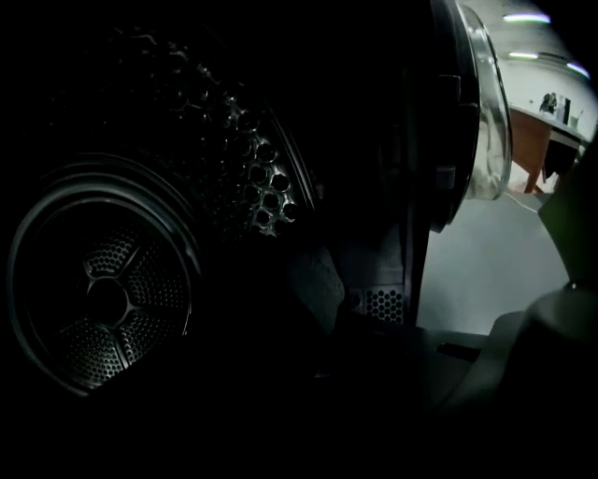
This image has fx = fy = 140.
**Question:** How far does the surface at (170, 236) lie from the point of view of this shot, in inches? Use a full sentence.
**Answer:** Along the camera's viewing axis, the surface at (170, 236) is 10.5 inches out.

